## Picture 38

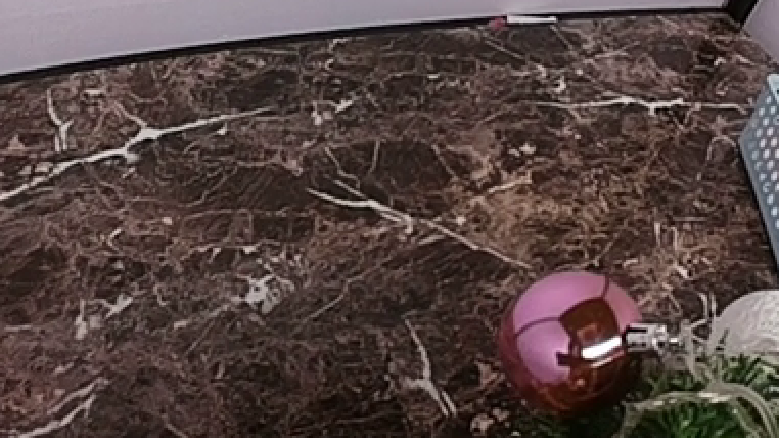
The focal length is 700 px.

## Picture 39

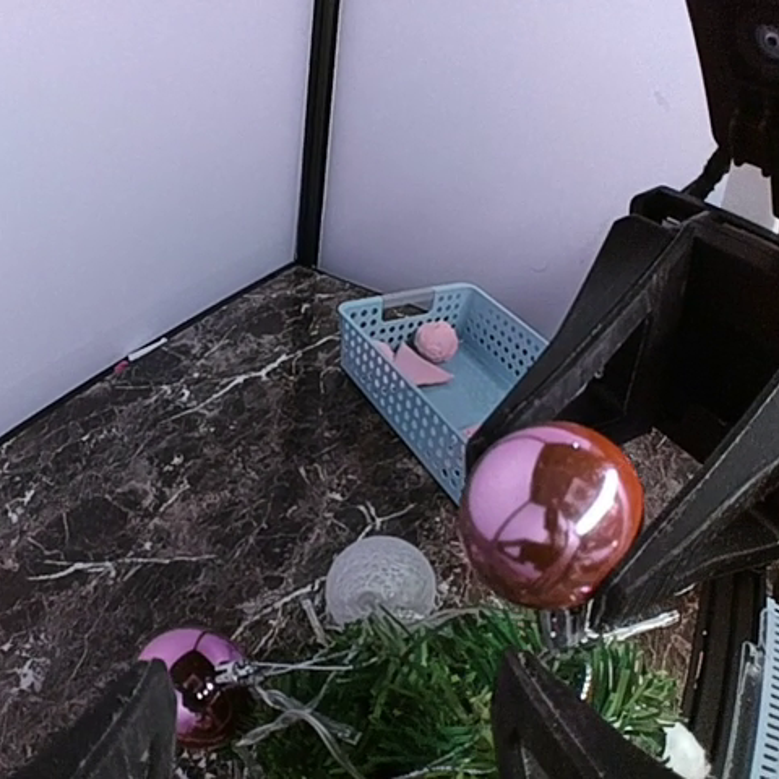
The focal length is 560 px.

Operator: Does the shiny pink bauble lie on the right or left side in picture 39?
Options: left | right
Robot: right
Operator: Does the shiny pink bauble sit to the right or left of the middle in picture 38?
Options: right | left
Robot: right
